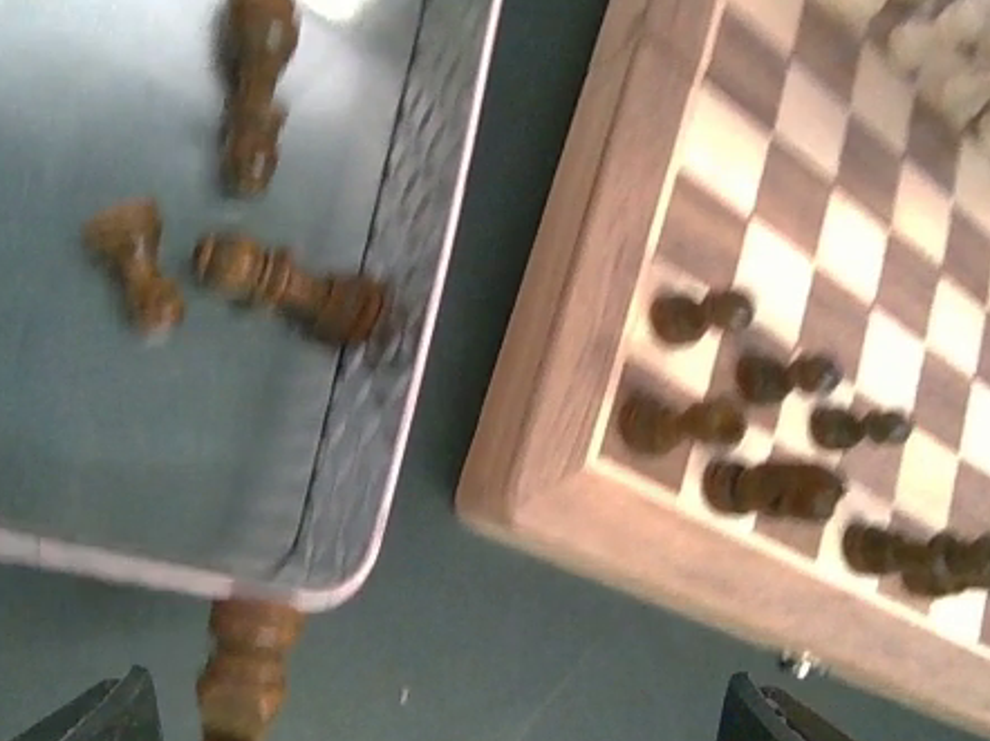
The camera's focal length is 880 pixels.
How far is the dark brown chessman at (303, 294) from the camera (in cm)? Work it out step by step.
Physical size ≈ 4.3 cm
Edge pixels: (193, 257), (377, 320)
Size in pixels = sqrt((377 - 193)^2 + (320 - 257)^2) = 194 px
Depth = focal length * physical size / size in pixels = 880 * 4.3 / 194 = 19.5 cm
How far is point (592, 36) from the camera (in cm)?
27.0
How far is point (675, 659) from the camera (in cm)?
27.1
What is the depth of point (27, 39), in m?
0.188
